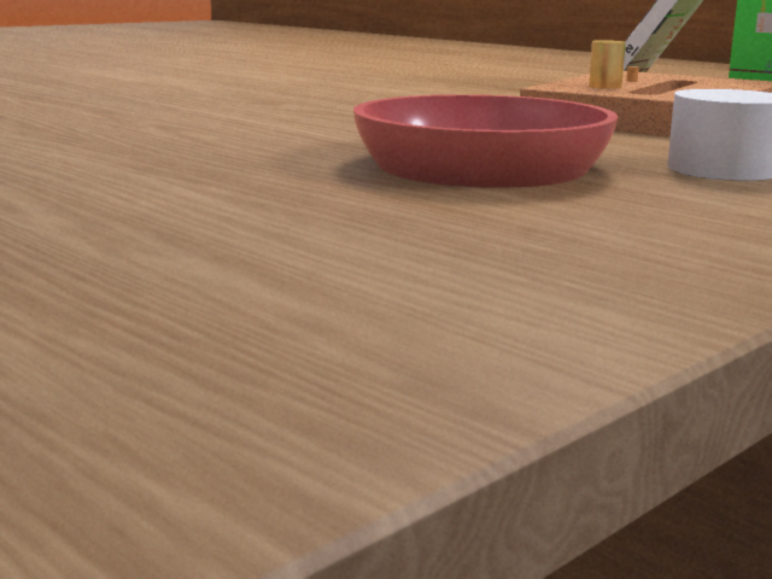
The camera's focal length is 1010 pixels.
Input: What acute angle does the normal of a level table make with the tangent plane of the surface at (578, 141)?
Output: ~15°
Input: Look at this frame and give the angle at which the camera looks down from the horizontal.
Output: ~18°
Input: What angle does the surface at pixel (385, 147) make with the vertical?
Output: ~25°
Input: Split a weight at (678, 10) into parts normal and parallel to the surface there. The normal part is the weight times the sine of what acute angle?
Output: ~35°
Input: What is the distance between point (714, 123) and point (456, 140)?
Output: ~10.8 centimetres
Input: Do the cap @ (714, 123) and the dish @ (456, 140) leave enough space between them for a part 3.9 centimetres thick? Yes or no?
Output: no
